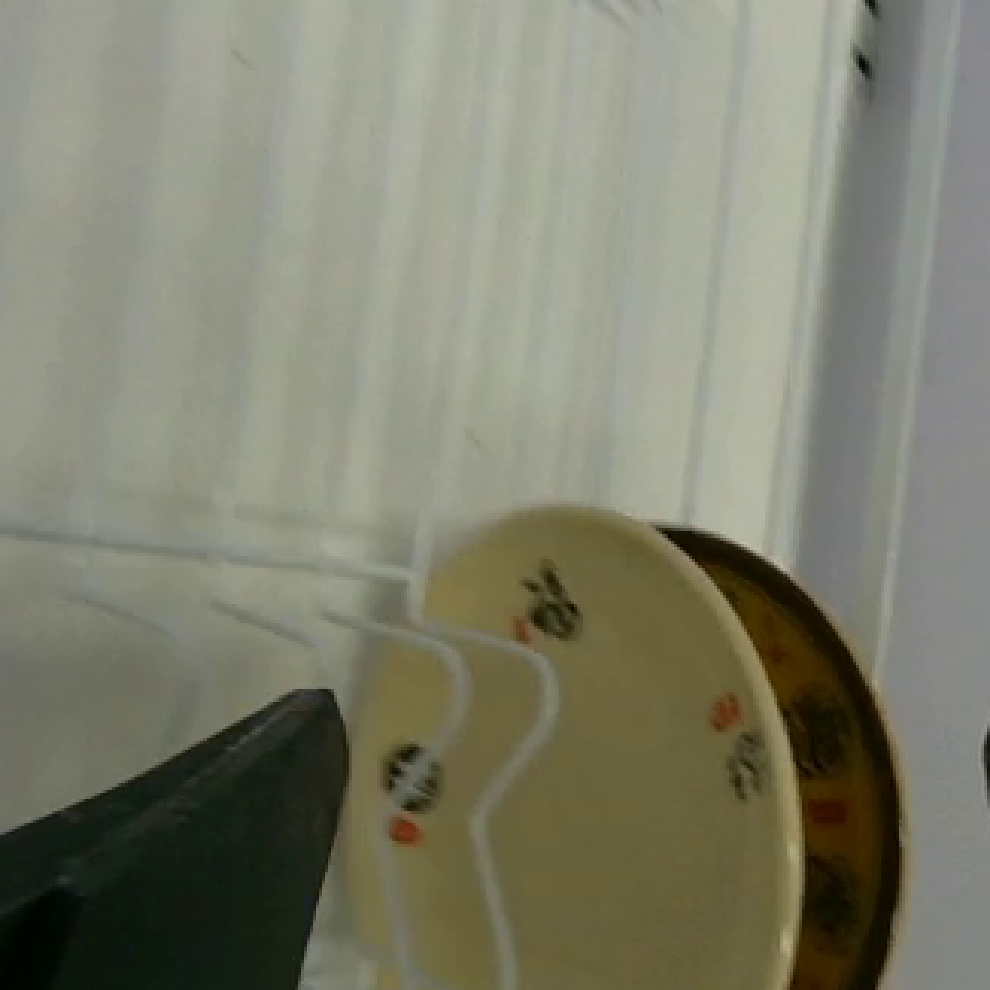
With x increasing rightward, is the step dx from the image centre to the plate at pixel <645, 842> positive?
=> Yes
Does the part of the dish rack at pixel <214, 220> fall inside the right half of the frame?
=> No
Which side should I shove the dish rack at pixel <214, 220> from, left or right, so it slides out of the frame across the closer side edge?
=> Right
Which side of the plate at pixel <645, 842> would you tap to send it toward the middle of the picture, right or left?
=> Right
